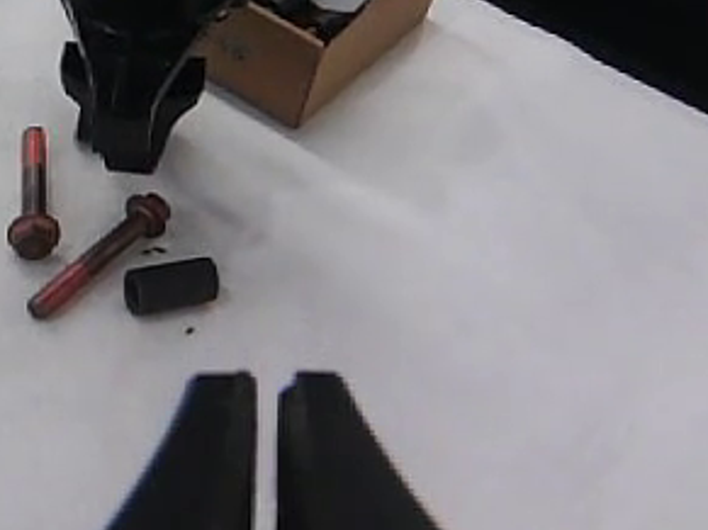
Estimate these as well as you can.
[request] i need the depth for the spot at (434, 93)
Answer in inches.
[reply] 24.7 inches
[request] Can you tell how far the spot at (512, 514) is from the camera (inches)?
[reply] 18.0 inches
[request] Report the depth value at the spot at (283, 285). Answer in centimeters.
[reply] 50.3 centimeters
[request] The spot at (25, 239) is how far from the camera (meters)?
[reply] 0.465 meters
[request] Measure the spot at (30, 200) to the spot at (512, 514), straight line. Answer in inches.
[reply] 8.8 inches
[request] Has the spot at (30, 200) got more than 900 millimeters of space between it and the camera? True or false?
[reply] false
